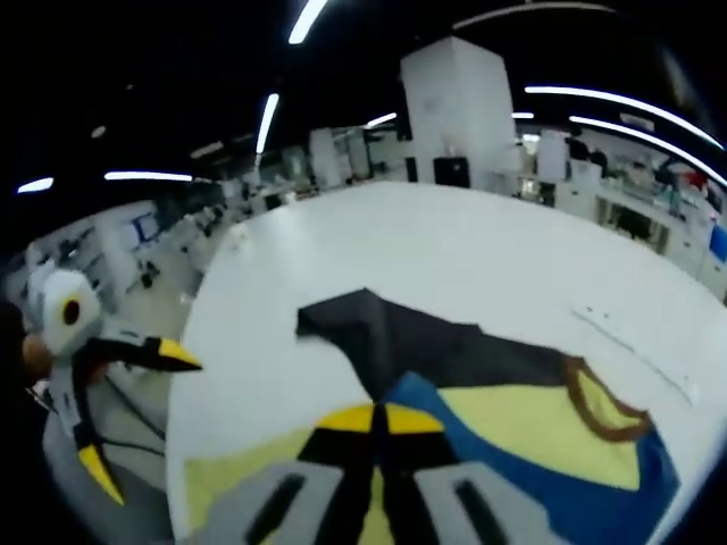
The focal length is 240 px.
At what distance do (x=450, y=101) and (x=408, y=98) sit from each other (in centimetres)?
68.9

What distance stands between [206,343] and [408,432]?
386mm

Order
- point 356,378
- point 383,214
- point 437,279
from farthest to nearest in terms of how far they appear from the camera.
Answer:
point 383,214, point 437,279, point 356,378

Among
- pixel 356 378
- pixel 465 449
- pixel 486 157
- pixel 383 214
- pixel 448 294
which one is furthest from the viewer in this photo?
pixel 486 157

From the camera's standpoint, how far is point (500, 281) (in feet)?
1.180

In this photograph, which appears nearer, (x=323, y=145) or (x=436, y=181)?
(x=436, y=181)

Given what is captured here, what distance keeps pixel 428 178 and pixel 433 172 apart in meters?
0.127

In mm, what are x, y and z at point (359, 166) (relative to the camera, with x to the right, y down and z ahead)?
(-374, -3233, 5428)

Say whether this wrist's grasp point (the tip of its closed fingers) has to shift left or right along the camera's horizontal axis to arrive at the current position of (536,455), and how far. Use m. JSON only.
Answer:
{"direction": "right", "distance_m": 0.124}

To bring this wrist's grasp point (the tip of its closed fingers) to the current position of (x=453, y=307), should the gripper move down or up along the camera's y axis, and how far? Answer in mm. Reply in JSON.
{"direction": "up", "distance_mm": 36}

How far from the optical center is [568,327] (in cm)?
24.1

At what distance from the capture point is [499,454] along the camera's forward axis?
0.141 metres

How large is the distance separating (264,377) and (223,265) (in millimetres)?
555

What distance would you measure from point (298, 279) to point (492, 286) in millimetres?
362

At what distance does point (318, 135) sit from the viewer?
4.751 m

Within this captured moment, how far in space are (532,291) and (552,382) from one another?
18.2 centimetres

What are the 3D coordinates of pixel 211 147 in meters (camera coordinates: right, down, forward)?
(-3.762, -3.398, 3.763)

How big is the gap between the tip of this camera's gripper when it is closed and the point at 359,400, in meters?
0.109

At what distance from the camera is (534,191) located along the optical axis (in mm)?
2204

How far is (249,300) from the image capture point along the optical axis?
426 millimetres

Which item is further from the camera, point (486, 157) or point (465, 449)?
point (486, 157)

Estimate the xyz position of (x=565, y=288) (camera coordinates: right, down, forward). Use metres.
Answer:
(0.324, -0.008, 0.309)

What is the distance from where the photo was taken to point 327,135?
4.818 metres

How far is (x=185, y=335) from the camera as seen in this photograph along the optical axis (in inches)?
13.90

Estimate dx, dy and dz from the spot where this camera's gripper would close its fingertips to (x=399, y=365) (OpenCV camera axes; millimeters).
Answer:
(16, 22, 119)

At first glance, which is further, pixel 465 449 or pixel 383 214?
pixel 383 214

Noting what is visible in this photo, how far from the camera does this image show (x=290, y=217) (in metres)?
1.052
